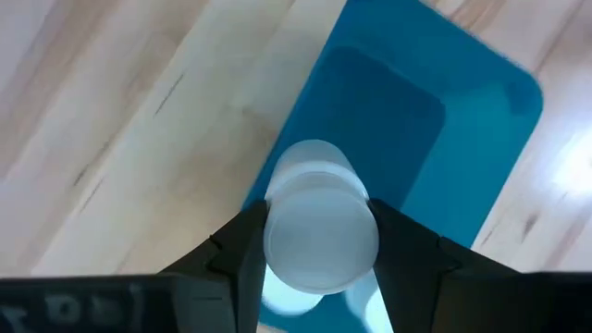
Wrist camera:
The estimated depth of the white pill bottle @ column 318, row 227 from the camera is 8.8 cm.
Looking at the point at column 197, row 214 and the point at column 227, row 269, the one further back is the point at column 197, row 214.
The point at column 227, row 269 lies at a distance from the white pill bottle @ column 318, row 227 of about 3.4 cm.
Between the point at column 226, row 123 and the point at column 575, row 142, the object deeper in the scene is the point at column 575, row 142.
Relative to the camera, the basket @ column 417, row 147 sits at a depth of 22.6 cm.
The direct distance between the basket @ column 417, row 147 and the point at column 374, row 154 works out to 3.5 cm.
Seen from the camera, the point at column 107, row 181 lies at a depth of 19.7 cm.
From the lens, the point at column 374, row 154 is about 22.2 cm away.
